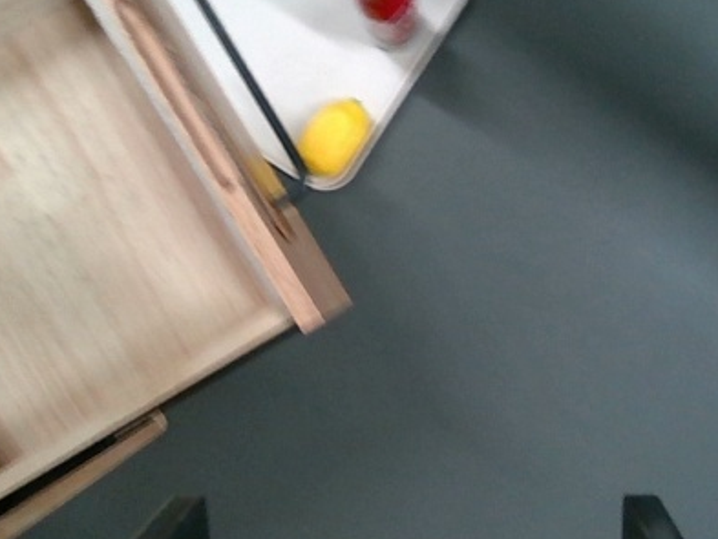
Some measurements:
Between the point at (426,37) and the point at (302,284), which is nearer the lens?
point at (302,284)
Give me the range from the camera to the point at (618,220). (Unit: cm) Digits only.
69.0
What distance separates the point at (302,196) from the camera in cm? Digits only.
72.2
